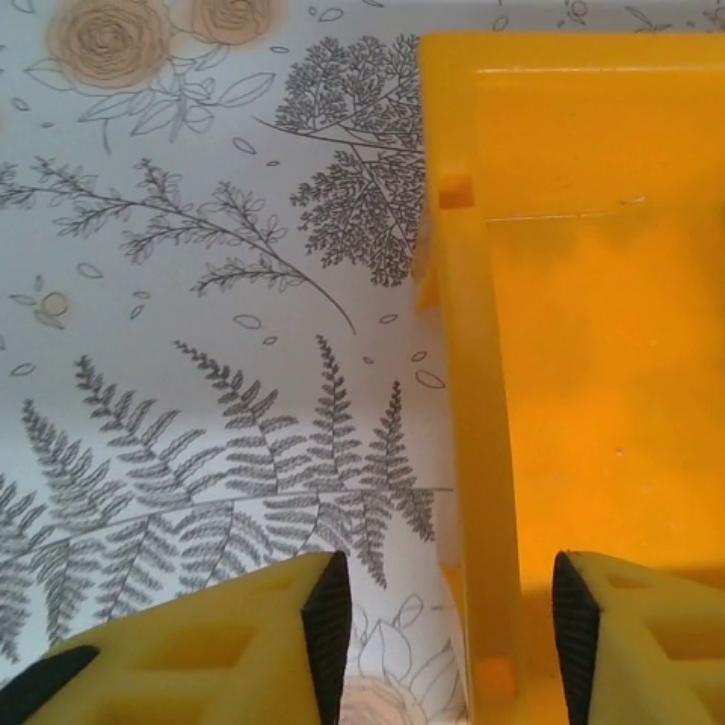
Would you need to subtract from the orange rectangular plastic bin @ (668,268)'s x-coordinate to reach the centre's x? yes
Sweeping your eyes across from the left edge, would the orange rectangular plastic bin @ (668,268) be seen before or after the midpoint? after
